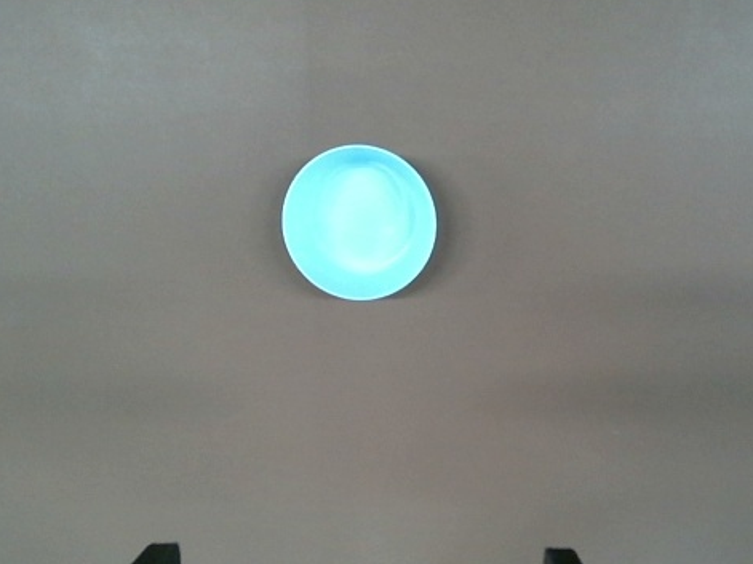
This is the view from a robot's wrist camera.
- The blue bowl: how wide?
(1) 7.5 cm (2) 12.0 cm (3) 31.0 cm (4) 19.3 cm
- 2
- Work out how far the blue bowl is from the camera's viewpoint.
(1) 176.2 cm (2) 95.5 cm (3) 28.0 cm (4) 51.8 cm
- 4
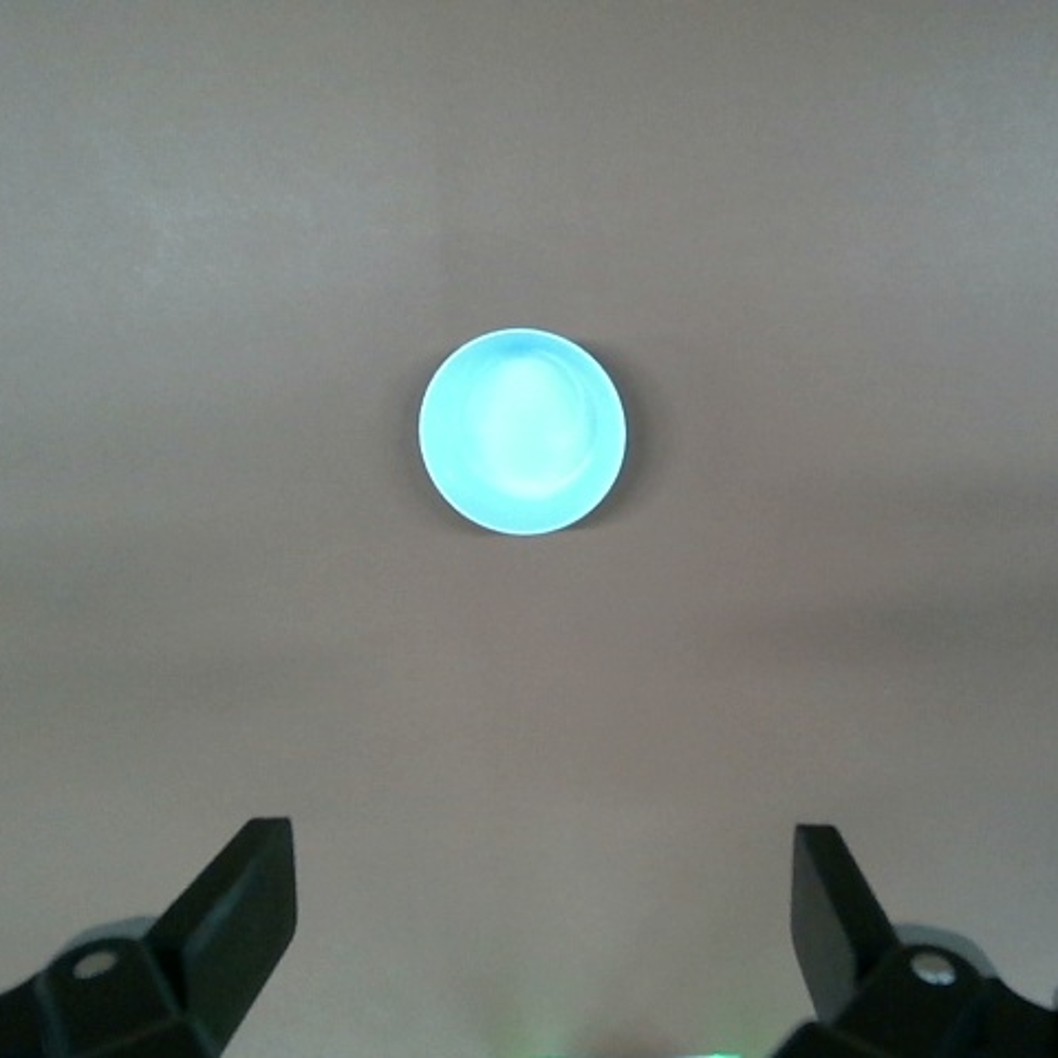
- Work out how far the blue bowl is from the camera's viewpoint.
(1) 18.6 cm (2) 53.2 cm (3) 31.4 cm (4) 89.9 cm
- 2
